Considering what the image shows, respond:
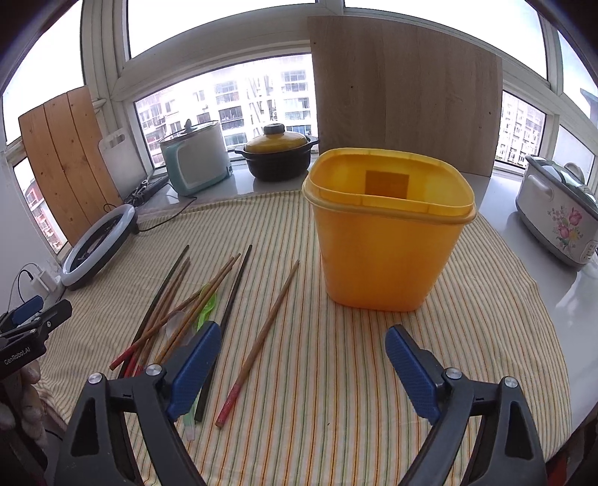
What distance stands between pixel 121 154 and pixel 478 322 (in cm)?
95.0

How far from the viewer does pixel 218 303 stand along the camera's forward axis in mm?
267

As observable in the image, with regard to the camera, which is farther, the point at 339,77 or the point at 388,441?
the point at 339,77

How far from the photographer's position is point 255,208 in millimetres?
413

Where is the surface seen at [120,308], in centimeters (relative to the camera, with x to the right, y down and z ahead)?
(-27.8, 7.5, 26.8)

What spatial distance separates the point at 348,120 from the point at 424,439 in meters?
0.608

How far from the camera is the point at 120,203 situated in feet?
1.796

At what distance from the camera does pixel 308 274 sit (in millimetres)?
288

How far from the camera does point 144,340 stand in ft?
0.721

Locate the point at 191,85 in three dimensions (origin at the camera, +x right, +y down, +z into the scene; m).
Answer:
(-0.330, -0.529, 0.487)

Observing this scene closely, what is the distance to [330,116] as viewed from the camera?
477 millimetres

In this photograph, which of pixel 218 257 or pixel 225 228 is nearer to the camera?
pixel 218 257

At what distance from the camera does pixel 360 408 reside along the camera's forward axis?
16.9 centimetres

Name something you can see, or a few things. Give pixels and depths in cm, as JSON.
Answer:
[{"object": "bin", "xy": [389, 232], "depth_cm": 15.4}]

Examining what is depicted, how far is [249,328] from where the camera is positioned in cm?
24.0

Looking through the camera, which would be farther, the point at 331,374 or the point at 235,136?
the point at 235,136

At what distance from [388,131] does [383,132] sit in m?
0.014

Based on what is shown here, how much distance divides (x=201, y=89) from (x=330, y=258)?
2.218 ft
